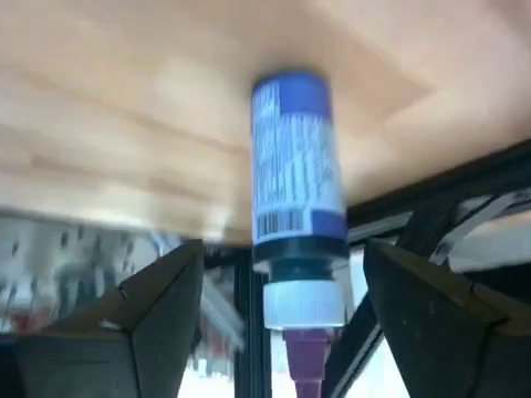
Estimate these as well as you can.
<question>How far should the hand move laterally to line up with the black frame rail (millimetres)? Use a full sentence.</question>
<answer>The side offset from the fingertips to the black frame rail works out to 124 mm to the right.</answer>
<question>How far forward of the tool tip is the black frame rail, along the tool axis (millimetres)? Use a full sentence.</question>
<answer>The gripper's remaining advance to be level with the black frame rail is 110 mm.</answer>
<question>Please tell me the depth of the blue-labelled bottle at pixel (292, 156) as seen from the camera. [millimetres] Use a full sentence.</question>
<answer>The camera's distance to the blue-labelled bottle comes out to 134 mm.</answer>
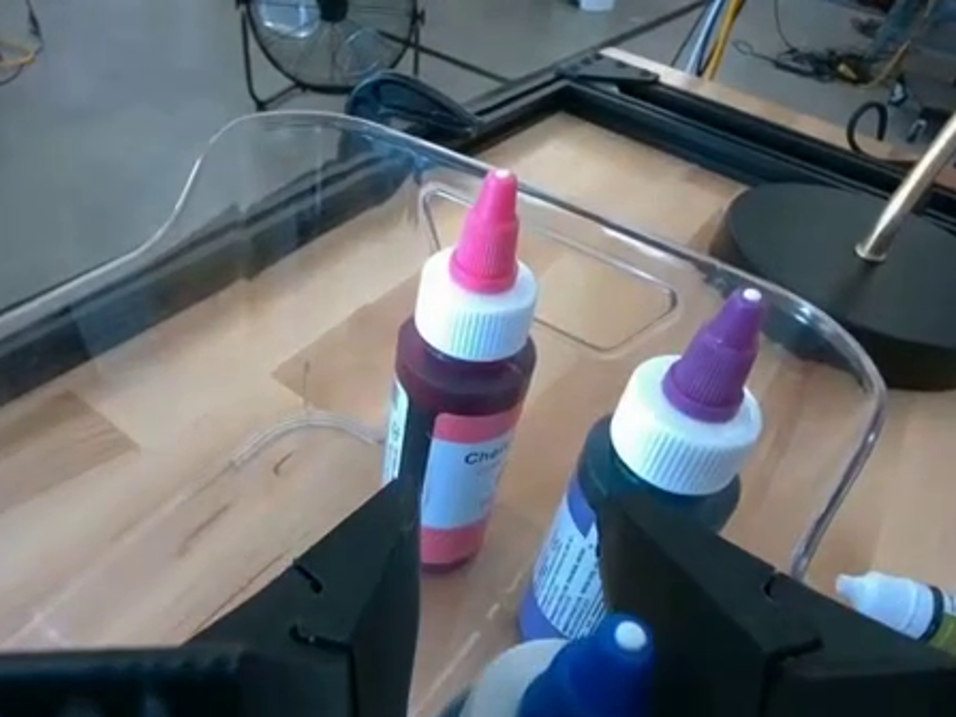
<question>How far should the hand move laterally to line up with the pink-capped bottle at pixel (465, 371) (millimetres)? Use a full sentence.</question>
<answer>The side offset from the fingertips to the pink-capped bottle at pixel (465, 371) works out to 8 mm to the left.</answer>
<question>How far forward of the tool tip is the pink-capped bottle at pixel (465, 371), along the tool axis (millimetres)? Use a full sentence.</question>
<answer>The gripper's remaining advance to be level with the pink-capped bottle at pixel (465, 371) is 55 mm.</answer>
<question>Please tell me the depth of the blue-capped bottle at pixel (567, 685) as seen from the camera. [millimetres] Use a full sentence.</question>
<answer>The camera's distance to the blue-capped bottle at pixel (567, 685) comes out to 81 mm.</answer>
